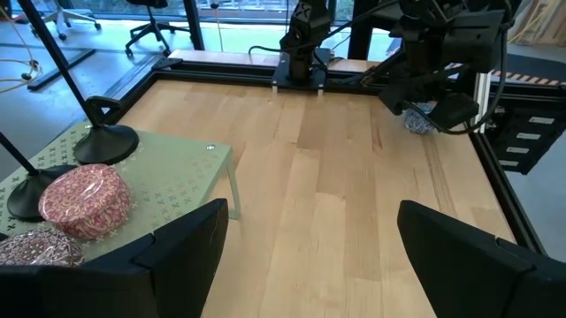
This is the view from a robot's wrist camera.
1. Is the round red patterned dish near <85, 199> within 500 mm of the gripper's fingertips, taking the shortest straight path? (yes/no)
Yes
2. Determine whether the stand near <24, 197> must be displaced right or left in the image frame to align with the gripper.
Right
